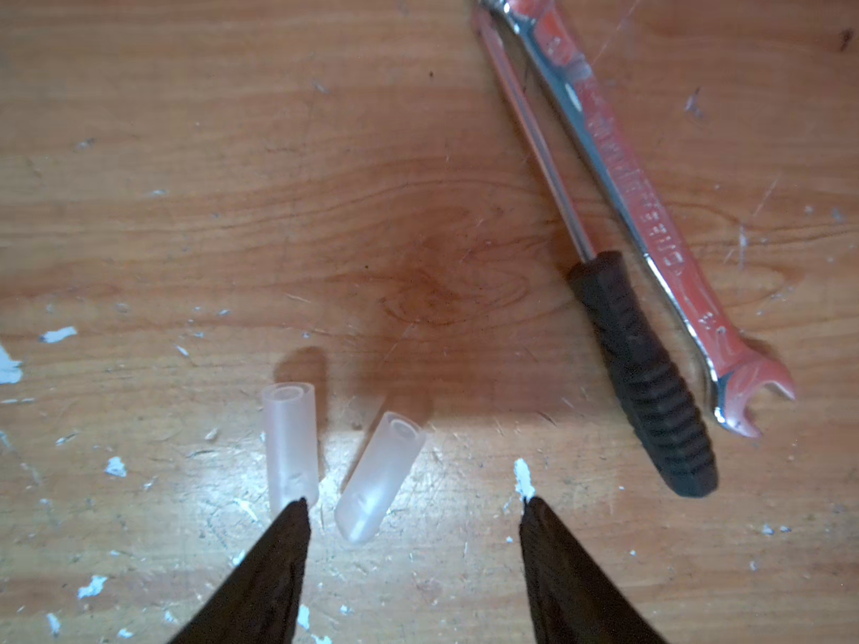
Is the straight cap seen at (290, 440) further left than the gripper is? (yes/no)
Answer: yes
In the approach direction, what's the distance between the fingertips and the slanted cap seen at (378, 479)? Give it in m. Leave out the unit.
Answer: 0.020
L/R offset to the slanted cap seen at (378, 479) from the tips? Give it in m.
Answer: 0.011 left
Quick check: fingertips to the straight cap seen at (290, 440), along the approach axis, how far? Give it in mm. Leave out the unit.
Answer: 19
